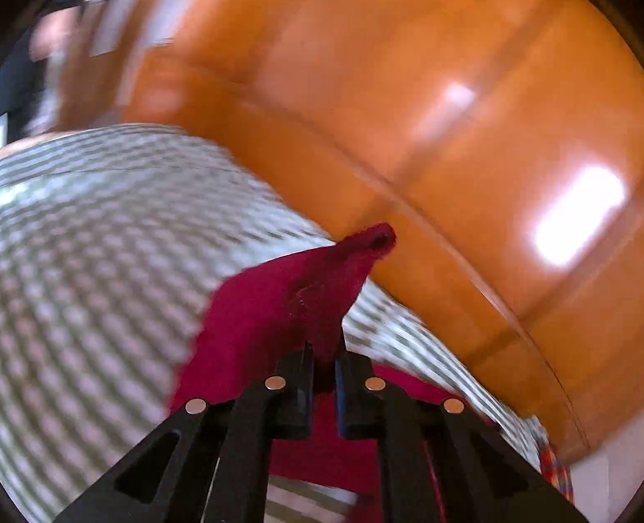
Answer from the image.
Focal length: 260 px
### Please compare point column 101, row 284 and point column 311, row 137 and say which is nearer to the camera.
It's point column 101, row 284.

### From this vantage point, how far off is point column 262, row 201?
Approximately 40.9 cm.

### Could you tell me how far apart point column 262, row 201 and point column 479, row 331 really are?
Looks like 48.9 cm.

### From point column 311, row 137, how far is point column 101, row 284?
Around 39.3 cm.

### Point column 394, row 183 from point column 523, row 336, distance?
Just about 42.1 cm.

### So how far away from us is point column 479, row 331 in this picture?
I'd say 44.7 cm.

